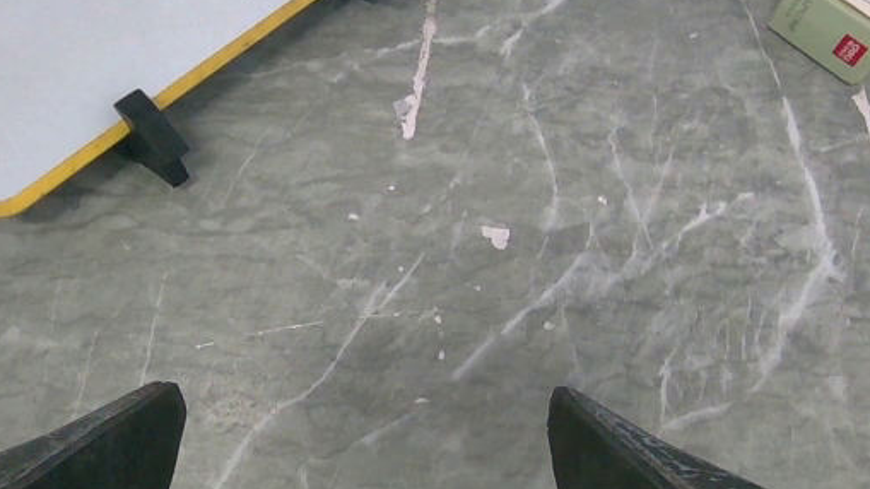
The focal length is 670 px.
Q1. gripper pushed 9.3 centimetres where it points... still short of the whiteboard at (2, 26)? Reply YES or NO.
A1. YES.

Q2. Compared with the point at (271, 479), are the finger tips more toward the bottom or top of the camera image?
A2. Top.

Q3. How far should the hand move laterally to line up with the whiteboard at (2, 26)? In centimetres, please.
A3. left: 15.4

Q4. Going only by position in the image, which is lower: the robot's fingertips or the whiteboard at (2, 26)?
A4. The robot's fingertips.

